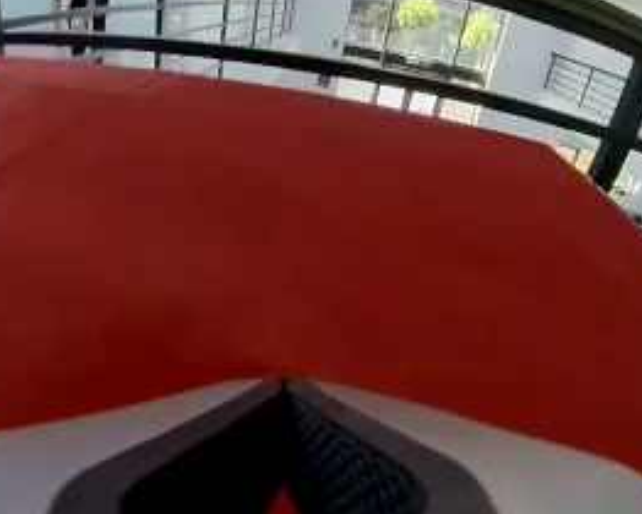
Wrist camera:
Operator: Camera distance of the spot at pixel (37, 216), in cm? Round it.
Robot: Roughly 19 cm.
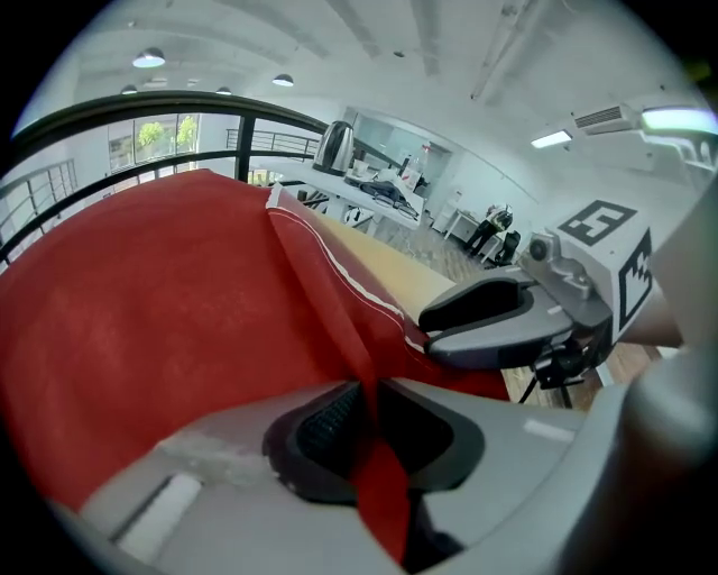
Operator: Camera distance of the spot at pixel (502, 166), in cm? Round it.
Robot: Roughly 277 cm.
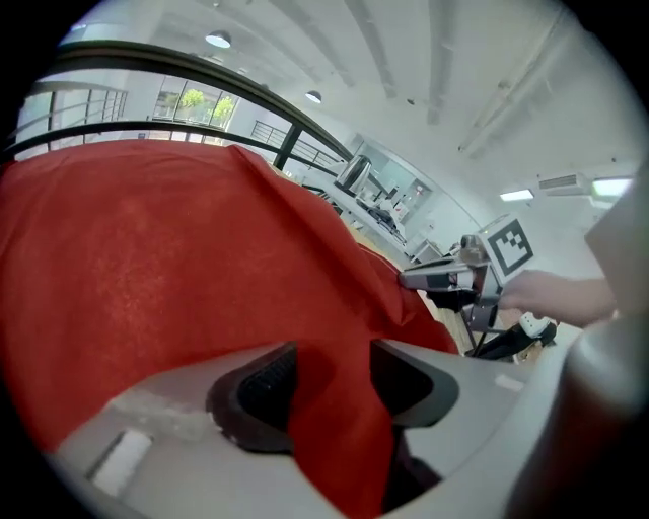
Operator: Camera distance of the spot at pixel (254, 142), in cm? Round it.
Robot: Roughly 57 cm.
